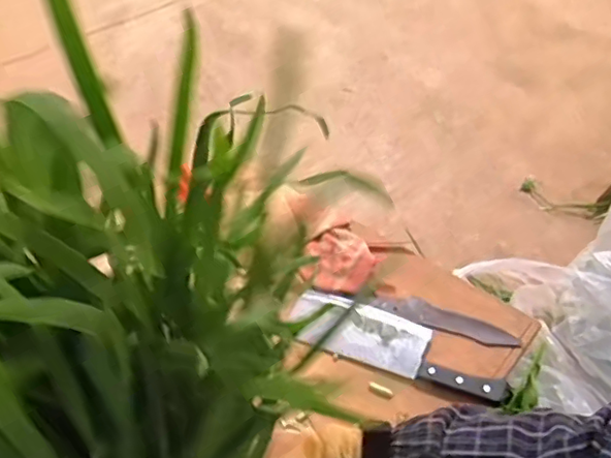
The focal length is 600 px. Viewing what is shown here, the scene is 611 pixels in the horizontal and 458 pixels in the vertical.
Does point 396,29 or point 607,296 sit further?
point 396,29

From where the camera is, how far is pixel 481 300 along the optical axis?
2.313ft

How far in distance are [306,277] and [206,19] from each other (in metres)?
1.43

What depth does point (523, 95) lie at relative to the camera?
155.8 cm

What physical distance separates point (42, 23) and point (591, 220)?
1773 mm

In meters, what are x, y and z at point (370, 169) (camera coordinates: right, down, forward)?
(0.159, -0.142, 1.458)

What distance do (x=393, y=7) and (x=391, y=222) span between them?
862 mm

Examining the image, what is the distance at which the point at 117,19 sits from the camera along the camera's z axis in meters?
2.02

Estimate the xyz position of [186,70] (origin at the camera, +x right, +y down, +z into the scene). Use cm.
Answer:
(-3.9, -5.3, 22.1)

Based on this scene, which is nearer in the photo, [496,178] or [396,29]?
[496,178]

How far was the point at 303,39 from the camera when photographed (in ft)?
6.05

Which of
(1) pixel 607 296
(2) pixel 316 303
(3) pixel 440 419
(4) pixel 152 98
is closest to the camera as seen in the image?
(3) pixel 440 419

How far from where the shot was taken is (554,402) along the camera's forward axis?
846 millimetres

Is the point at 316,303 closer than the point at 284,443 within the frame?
No

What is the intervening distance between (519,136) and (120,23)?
1260mm

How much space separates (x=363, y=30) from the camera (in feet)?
5.94

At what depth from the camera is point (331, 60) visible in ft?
5.76

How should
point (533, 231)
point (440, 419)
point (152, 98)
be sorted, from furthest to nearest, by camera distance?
point (152, 98) → point (533, 231) → point (440, 419)

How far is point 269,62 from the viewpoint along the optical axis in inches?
69.08

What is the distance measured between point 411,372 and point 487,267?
0.47 metres

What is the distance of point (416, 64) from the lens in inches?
64.21

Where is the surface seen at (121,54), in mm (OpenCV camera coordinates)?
(-517, -495, 1890)

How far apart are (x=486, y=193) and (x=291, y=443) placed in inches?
40.90
